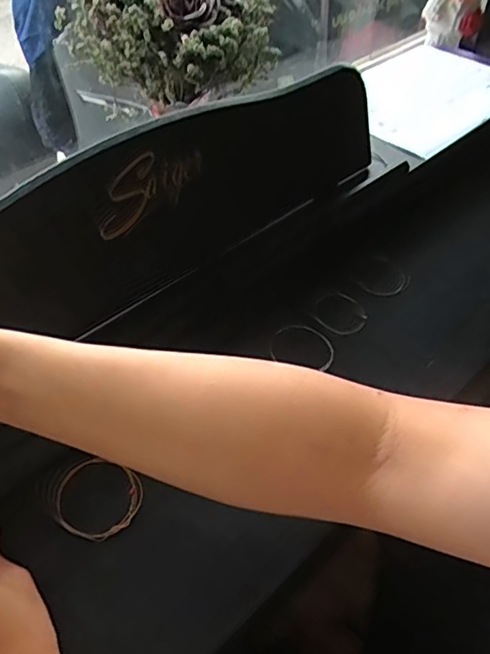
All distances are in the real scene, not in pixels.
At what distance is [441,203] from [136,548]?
3.132 ft

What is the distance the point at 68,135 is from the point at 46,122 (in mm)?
64

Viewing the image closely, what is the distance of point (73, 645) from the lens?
1.427ft

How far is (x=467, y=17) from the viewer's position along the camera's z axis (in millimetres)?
1023

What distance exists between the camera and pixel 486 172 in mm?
992

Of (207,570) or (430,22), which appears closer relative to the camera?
(207,570)

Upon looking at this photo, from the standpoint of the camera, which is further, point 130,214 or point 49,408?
point 130,214

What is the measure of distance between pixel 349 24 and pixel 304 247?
2.852ft

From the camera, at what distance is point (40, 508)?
0.428 meters

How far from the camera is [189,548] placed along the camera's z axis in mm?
434

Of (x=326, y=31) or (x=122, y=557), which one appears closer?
(x=122, y=557)

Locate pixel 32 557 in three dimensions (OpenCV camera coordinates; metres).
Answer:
(-0.171, 0.185, 0.432)

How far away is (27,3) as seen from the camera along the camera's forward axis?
1.253 meters

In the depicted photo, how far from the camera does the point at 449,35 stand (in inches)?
40.39

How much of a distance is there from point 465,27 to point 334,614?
1.197 meters

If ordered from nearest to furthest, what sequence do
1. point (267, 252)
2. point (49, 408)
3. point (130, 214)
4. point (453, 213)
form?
point (49, 408), point (130, 214), point (267, 252), point (453, 213)

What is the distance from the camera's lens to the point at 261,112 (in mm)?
588

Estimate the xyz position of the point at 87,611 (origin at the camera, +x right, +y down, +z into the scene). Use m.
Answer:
(-0.127, 0.229, 0.435)

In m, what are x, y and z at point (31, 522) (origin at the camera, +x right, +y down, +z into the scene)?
(-0.170, 0.156, 0.429)

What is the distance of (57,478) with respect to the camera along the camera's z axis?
1.411 feet

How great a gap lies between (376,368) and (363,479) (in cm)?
26.2

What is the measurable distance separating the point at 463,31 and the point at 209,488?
1079 mm

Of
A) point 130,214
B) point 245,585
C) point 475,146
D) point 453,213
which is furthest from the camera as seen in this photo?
point 453,213
